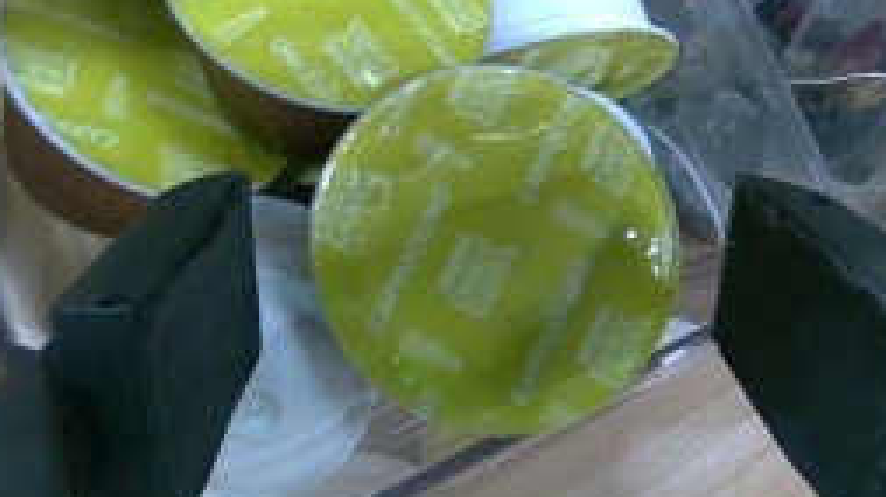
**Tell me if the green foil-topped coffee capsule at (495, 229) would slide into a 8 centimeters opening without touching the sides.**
yes

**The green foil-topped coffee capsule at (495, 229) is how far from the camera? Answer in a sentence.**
In this image, the depth of the green foil-topped coffee capsule at (495, 229) is roughly 10.7 centimeters.

